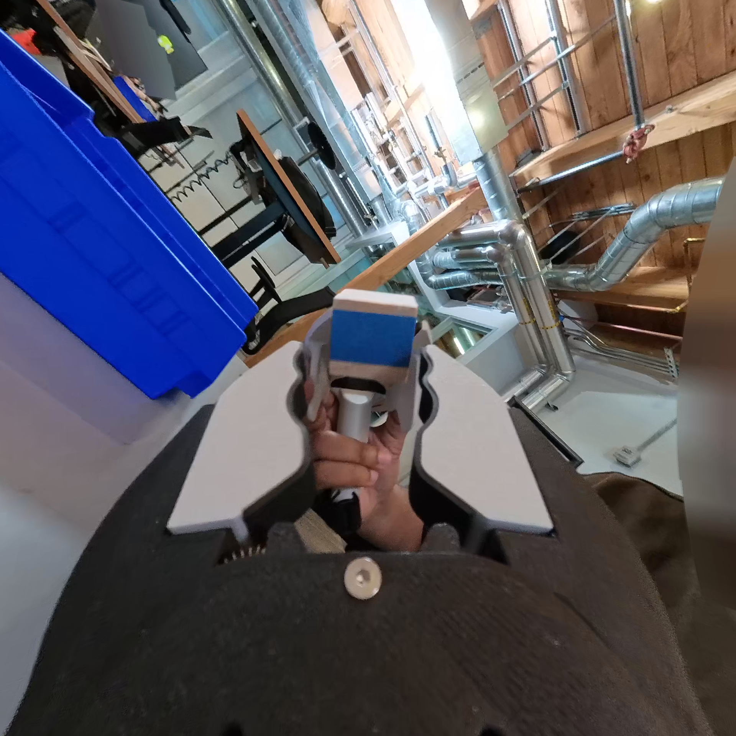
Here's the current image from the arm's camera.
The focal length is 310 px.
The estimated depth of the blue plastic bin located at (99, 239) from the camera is twenty-two centimetres.
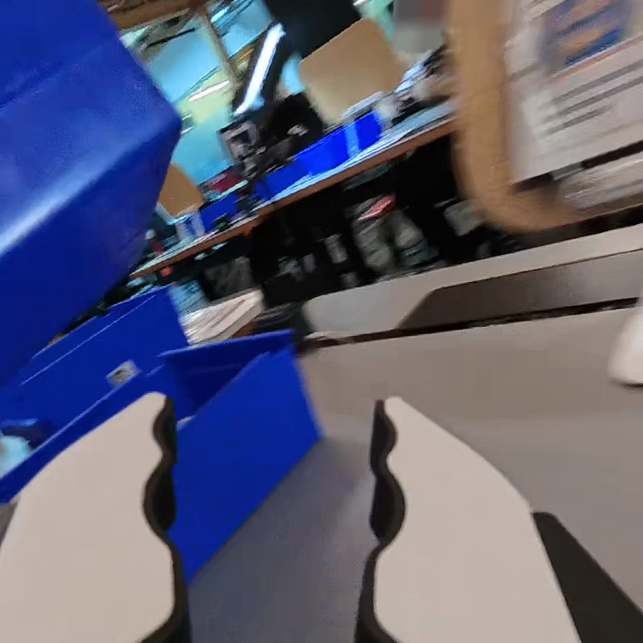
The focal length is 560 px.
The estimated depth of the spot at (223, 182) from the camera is four hundred eighty-eight centimetres.
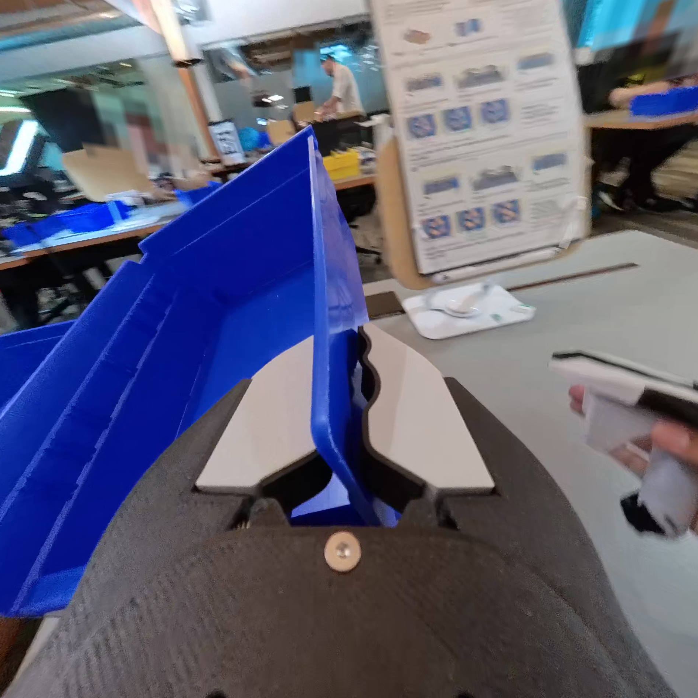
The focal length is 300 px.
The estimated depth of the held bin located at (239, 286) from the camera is thirty-four centimetres.
